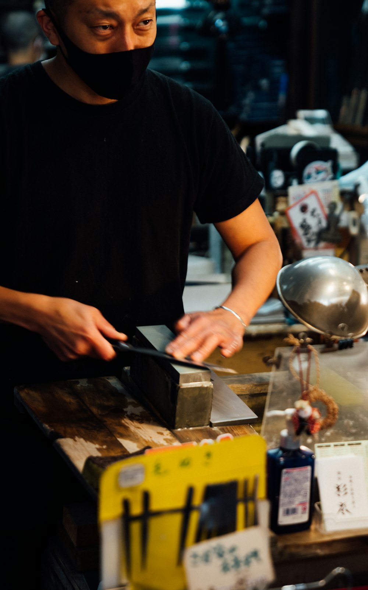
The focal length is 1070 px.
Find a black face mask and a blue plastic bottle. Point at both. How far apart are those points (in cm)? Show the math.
Black face mask: pixel (106, 66), depth ≈ 165.9 cm
Blue plastic bottle: pixel (289, 484), depth ≈ 145.5 cm
Offset across the image ≈ 66.6 cm
Depth offset = 165.9 − 145.5 = 20.4 cm
Distance = √(offset across the image² + depth offset²) = √(66.6² + 20.4²) = 69.7 cm
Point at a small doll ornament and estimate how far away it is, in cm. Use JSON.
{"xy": [310, 394], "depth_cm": 163.1}
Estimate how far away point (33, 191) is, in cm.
171.2
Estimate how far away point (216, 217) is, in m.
1.865
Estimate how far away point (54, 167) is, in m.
1.722
